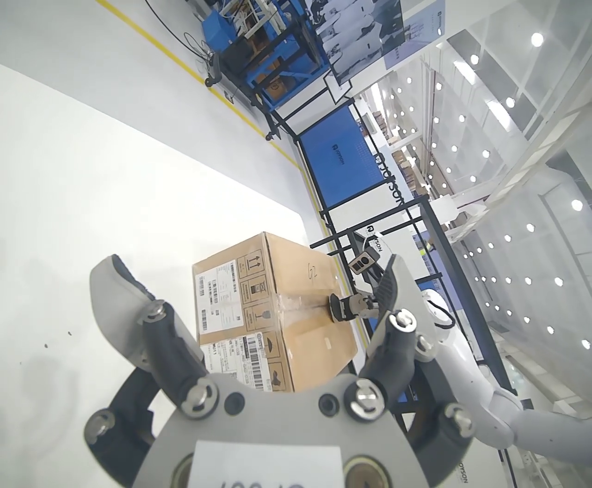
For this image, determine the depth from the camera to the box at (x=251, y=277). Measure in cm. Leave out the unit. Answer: 32.5
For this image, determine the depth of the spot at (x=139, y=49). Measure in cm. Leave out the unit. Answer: 146.9
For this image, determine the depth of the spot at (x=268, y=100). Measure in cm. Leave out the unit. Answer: 306.4
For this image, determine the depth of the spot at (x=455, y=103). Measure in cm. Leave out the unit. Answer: 381.3
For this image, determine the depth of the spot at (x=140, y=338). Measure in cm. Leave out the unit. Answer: 7.8
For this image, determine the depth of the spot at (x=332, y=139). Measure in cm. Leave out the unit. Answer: 356.4
